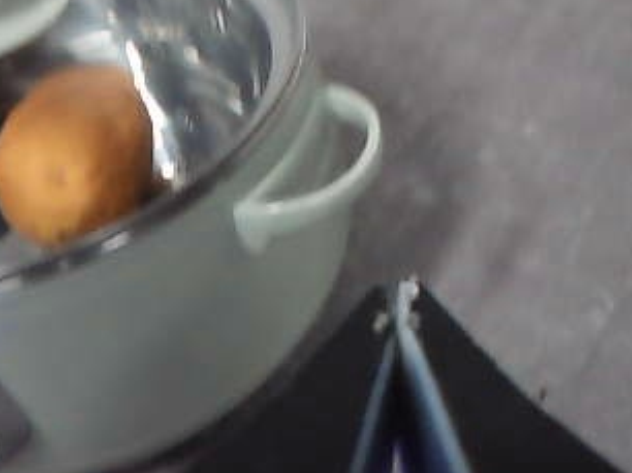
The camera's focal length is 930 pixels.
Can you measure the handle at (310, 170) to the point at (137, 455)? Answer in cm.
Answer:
The direct distance between the handle at (310, 170) and the point at (137, 455) works out to 13.0cm.
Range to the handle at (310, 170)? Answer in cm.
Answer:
The handle at (310, 170) has a depth from the camera of 35.1cm.
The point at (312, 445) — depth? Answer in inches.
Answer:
The estimated depth of the point at (312, 445) from the camera is 3.5in.
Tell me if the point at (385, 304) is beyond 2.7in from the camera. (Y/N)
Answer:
Y
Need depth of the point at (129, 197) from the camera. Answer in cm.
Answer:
The camera sees the point at (129, 197) at a depth of 40.1cm.
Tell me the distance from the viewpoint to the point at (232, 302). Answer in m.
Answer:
The range from the camera to the point at (232, 302) is 0.354m.
